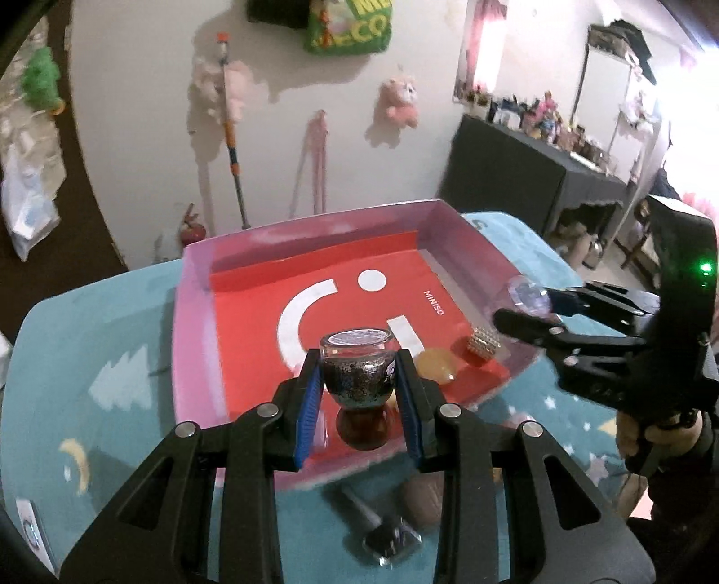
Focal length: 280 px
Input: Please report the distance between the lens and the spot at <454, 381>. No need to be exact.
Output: From where the picture was taken, the spot at <454, 381> is about 24 cm away.
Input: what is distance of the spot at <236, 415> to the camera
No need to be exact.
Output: The spot at <236, 415> is at a depth of 20 cm.
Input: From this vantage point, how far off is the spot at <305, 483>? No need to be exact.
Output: Along the camera's viewing axis, the spot at <305, 483> is 14 cm out.
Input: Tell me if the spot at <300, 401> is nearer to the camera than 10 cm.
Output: yes
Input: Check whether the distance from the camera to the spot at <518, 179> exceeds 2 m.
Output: no
